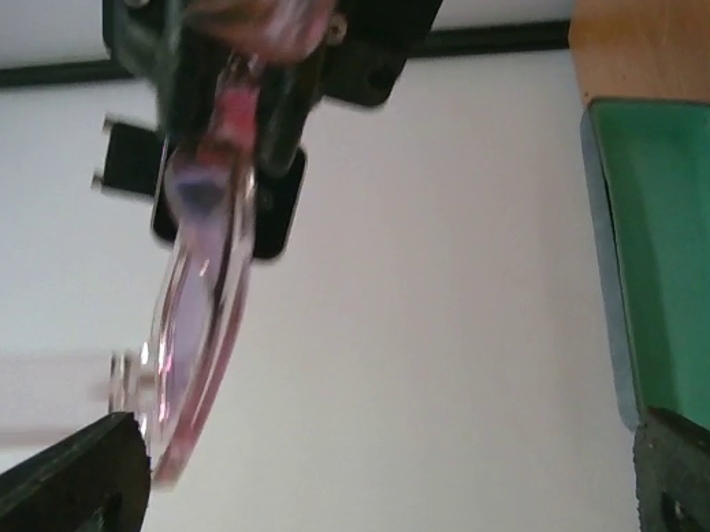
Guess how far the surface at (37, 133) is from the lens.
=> 78 cm
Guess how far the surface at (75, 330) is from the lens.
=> 61 cm
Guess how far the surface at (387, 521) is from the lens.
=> 46 cm
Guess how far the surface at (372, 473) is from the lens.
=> 48 cm
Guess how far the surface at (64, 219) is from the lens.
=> 69 cm
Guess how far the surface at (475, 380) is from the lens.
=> 51 cm
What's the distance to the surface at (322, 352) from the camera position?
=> 54 cm
